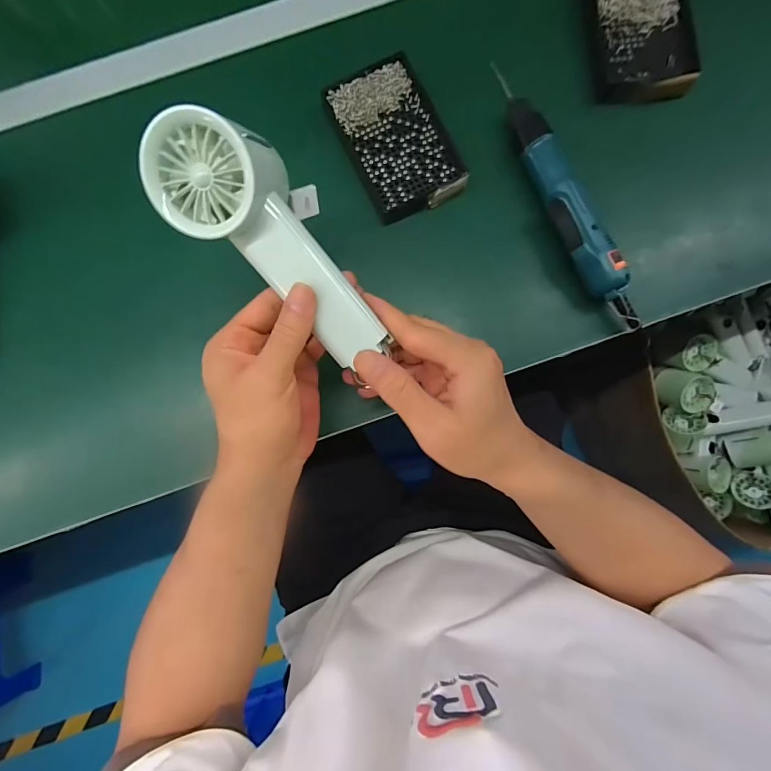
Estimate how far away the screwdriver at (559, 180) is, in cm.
35.8
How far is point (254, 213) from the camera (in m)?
0.218
